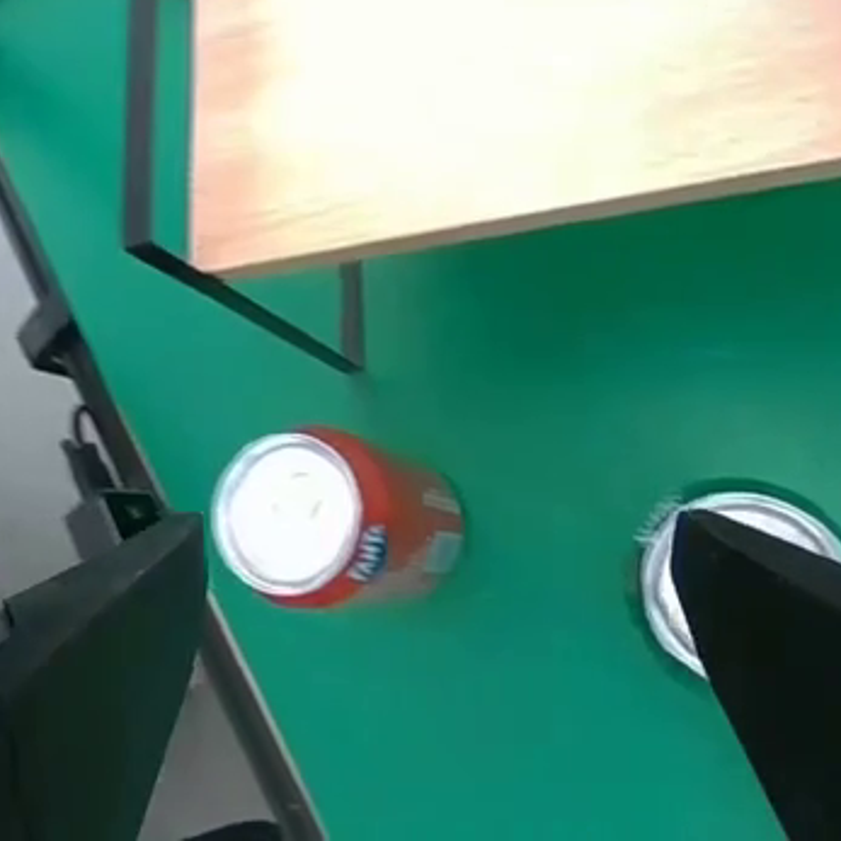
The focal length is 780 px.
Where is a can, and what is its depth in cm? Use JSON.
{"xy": [335, 517], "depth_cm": 26.4}
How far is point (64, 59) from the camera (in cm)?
51.6
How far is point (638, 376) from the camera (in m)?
0.351
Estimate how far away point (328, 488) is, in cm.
26.7
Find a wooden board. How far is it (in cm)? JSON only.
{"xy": [437, 105], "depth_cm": 24.7}
